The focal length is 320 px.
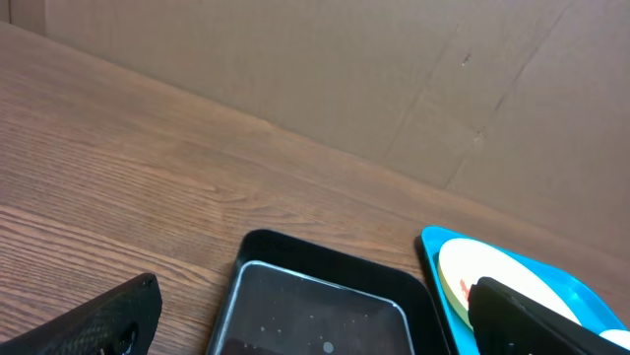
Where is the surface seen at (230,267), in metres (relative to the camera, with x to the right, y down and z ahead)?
(-0.081, 0.084, 0.301)

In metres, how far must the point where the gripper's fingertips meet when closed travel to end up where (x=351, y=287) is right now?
0.249

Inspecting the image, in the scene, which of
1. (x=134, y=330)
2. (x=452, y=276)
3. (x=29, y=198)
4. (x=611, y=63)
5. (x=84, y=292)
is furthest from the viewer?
(x=611, y=63)

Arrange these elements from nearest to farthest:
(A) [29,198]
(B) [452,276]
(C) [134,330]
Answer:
(C) [134,330], (A) [29,198], (B) [452,276]

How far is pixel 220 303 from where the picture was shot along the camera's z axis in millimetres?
268

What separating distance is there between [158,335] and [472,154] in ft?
1.977

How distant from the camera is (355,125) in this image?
2.015 ft

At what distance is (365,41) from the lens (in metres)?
0.544

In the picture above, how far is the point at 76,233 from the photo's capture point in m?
0.270

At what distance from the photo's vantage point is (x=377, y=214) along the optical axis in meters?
0.479

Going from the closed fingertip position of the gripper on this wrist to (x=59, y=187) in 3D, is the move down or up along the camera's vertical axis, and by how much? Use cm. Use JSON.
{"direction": "up", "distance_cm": 2.5}

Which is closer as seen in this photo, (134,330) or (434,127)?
(134,330)

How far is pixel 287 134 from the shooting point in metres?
0.598

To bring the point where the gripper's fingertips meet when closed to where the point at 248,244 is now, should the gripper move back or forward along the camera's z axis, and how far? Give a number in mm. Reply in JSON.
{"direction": "forward", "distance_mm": 197}

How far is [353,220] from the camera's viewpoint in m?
0.443

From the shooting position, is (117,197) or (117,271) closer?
(117,271)

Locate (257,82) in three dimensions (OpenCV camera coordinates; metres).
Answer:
(-0.108, -0.176, 0.586)

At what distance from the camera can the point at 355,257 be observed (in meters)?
0.309

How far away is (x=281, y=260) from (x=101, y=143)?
262 millimetres

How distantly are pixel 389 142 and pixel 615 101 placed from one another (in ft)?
1.321

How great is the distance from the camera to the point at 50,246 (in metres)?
0.253

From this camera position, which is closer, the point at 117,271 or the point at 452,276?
the point at 117,271

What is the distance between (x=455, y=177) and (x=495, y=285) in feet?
2.023

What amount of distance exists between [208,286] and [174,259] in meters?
0.040

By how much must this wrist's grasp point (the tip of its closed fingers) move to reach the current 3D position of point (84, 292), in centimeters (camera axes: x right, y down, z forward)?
(-17.0, 5.0, 13.8)

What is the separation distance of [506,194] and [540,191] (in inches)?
2.70

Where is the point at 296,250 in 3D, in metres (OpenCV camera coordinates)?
(-0.019, 0.069, 0.306)
